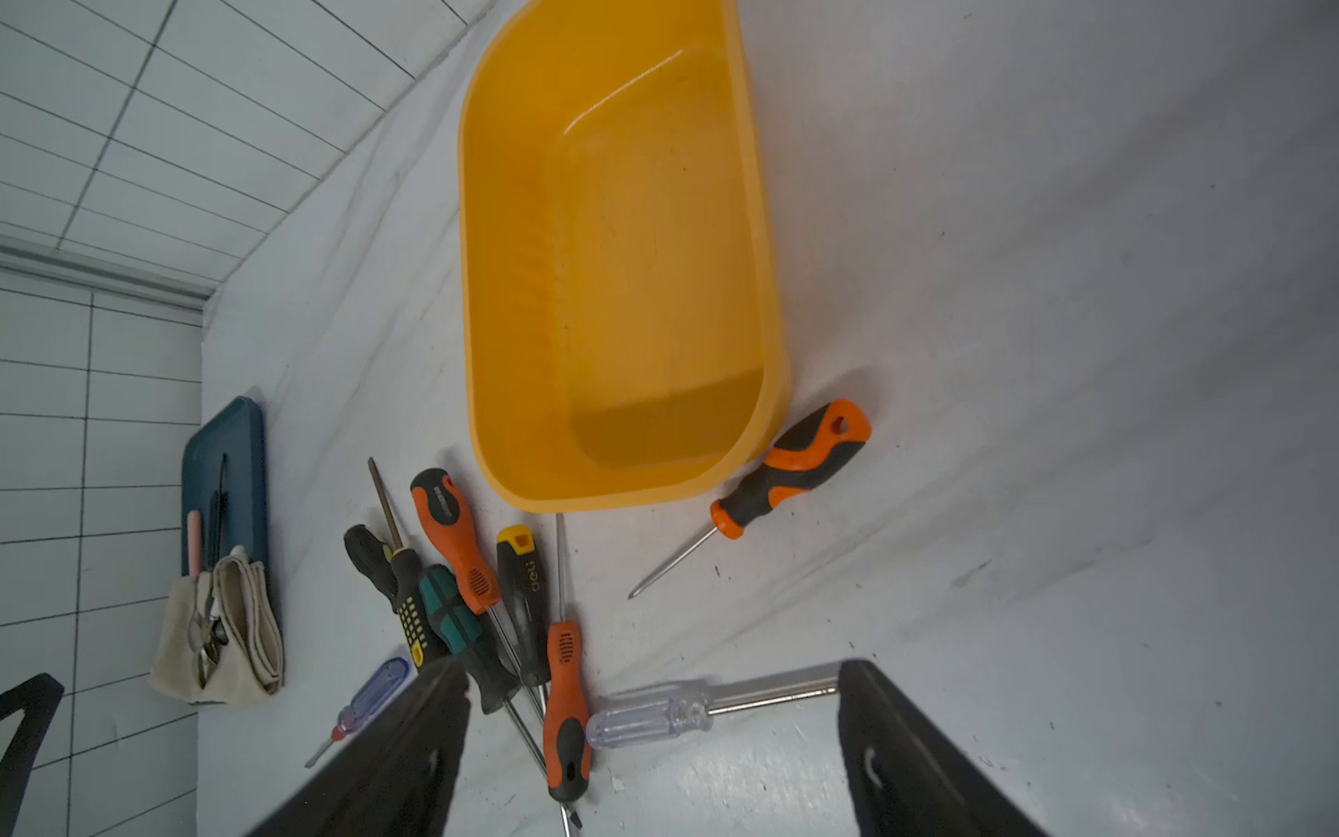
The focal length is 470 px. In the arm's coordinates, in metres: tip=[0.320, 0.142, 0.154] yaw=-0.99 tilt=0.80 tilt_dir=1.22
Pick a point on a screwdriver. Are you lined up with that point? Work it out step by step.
Screwdriver: pixel (811, 451)
Where the gripper would land if lowered vertically: (815, 582)
Offset right in the image ≈ 0.007 m
Offset up in the image ≈ 0.052 m
Image right, in the arm's axes = (cos(yaw), sin(yaw)) = (cos(-0.99), sin(-0.99)) = (0.549, -0.836)
Image up, in the arm's axes = (-sin(yaw), cos(yaw)) = (0.836, 0.549)
Move = offset right * image right + offset up * image up = 0.007 * (0.549, -0.836) + 0.052 * (0.836, 0.549) = (0.047, 0.023) m
Target = tip + move = (0.320, 0.142) + (0.047, 0.023) = (0.367, 0.165) m
Distance to move = sqrt(0.047^2 + 0.023^2) = 0.052 m
Lined up (within 0.02 m)? 0.052 >= 0.02, so no
